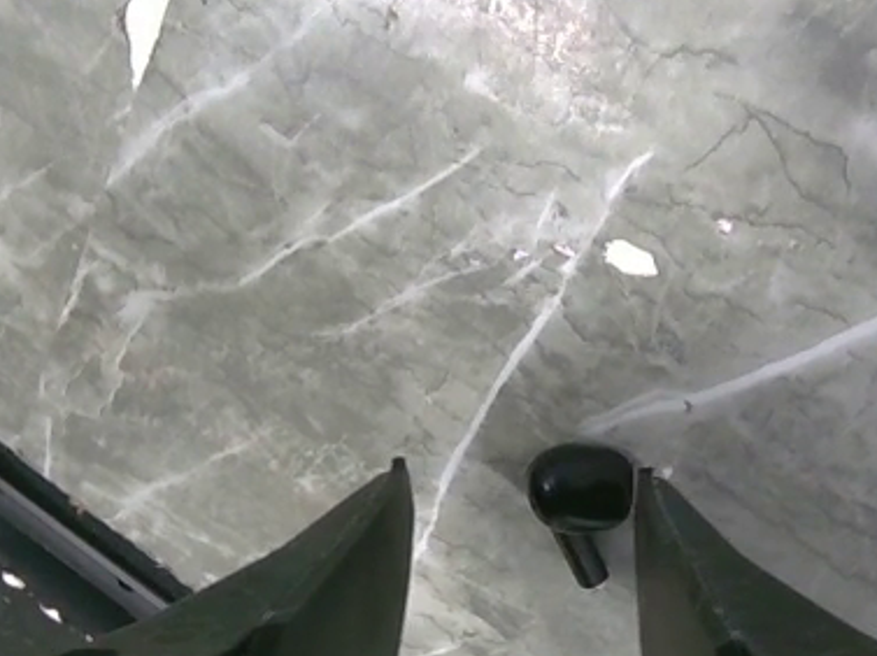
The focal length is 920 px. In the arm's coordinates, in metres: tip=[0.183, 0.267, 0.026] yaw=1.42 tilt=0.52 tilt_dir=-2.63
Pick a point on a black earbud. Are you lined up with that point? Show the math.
Black earbud: pixel (578, 482)
Spot straight below the gripper: (532, 477)
Gap right in the picture ≈ 0.008 m
Gap up in the picture ≈ 0.001 m
Picture right, in the arm's axes = (cos(yaw), sin(yaw)) = (cos(1.42), sin(1.42)) = (0.150, 0.989)
Picture up, in the arm's axes = (-sin(yaw), cos(yaw)) = (-0.989, 0.150)
Move = gap right * picture right + gap up * picture up = 0.008 * (0.150, 0.989) + 0.001 * (-0.989, 0.150) = (0.000, 0.008) m
Target = tip + move = (0.183, 0.267) + (0.000, 0.008) = (0.183, 0.275) m
Length of the move = sqrt(0.000^2 + 0.008^2) = 0.008 m
Lined up (within 0.02 m)? 0.008 < 0.02, so yes
